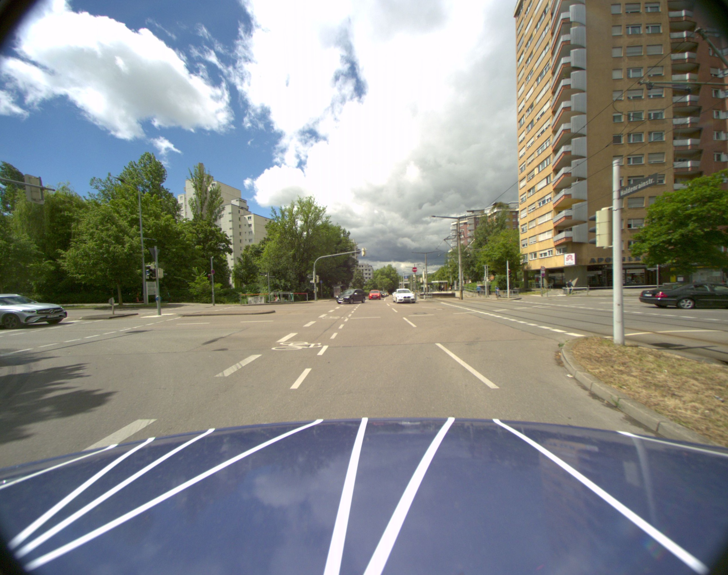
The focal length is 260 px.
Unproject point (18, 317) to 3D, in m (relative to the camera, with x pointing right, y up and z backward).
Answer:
(-16.20, -1.27, -11.93)

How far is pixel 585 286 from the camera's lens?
34.6m

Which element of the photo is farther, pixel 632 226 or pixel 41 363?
pixel 632 226

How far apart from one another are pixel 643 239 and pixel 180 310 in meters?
45.5

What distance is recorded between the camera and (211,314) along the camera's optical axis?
16007 millimetres

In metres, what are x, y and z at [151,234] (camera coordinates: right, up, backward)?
(-22.56, 5.86, -26.96)

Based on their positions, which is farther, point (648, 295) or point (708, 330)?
point (648, 295)

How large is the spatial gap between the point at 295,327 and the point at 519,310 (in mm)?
13220

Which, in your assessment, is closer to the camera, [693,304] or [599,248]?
[599,248]

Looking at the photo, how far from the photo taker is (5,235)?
2039 centimetres

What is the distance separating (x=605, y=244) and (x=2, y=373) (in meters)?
13.7

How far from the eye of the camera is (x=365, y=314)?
52.5 ft

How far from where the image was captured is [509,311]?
50.2ft

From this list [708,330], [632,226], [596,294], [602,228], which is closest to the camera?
[602,228]

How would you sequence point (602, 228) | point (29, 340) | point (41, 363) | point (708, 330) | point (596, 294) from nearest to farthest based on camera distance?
1. point (602, 228)
2. point (41, 363)
3. point (708, 330)
4. point (29, 340)
5. point (596, 294)

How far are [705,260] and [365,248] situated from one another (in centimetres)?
3282

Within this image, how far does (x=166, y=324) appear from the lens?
13103 mm

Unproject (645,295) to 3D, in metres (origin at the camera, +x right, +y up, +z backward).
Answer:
(15.50, -0.28, -14.14)

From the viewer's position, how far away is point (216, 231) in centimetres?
3793

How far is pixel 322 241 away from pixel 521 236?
37.6 metres

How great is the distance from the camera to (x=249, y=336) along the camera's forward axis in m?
9.34

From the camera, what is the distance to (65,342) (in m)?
9.28

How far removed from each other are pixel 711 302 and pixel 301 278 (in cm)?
3828
